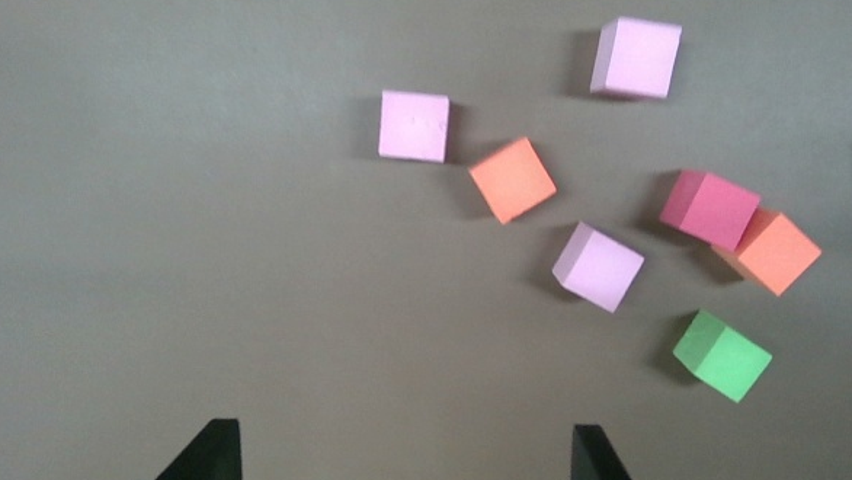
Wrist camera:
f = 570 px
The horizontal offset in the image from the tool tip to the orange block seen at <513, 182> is 78 millimeters to the right.
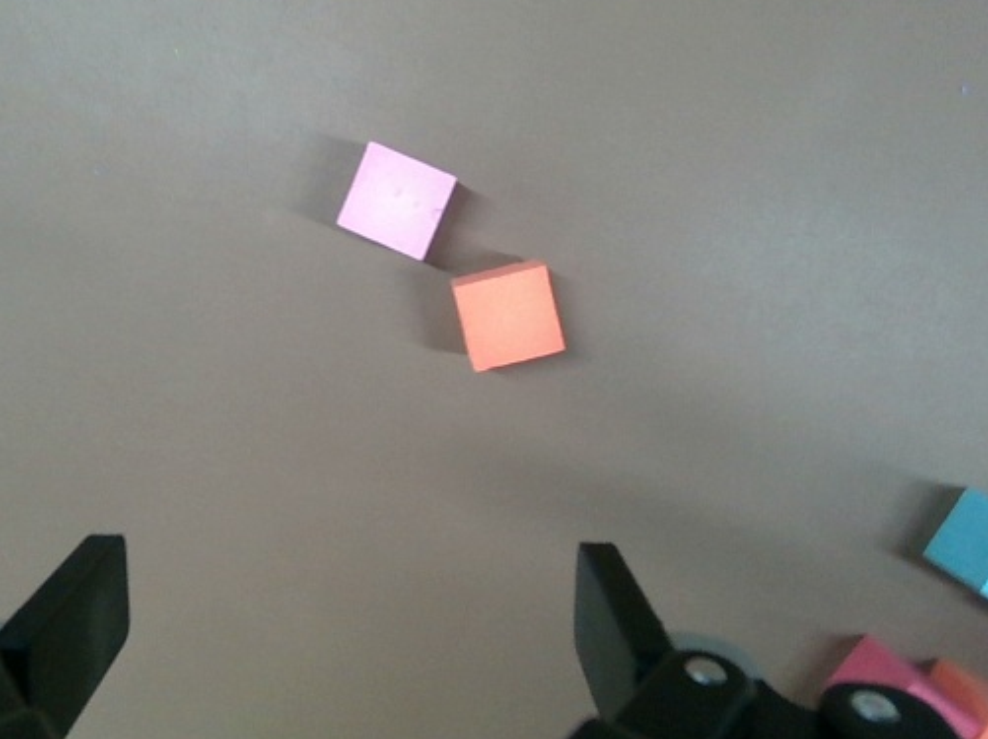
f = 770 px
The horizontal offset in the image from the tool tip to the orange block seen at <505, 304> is 80 millimeters to the right.
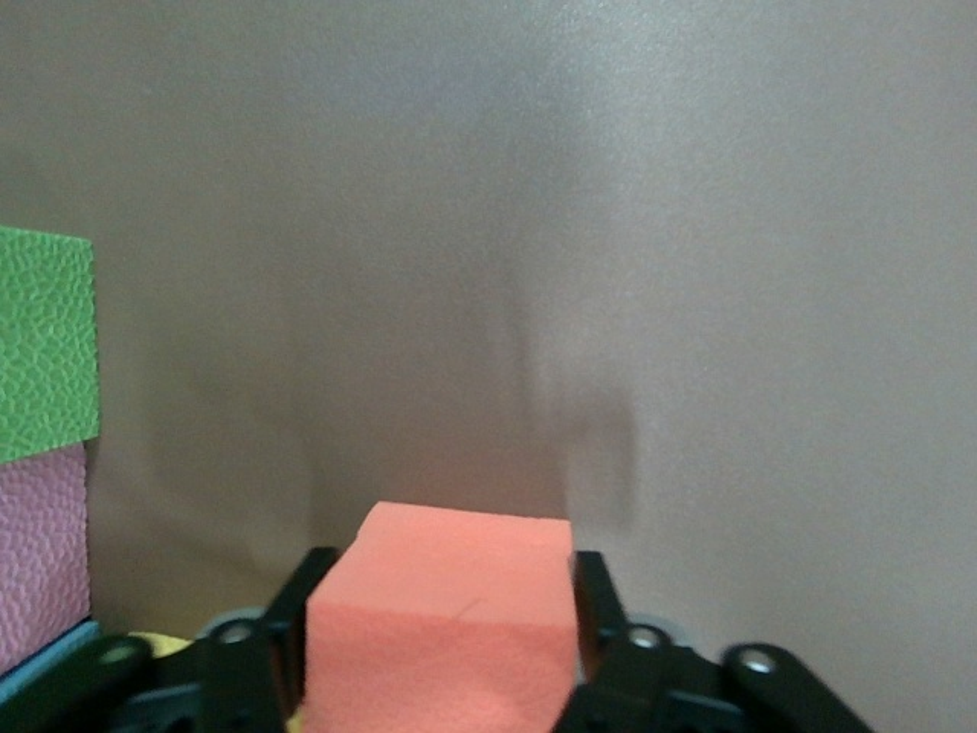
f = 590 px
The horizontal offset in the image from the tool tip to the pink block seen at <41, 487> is 122 millimeters to the left.
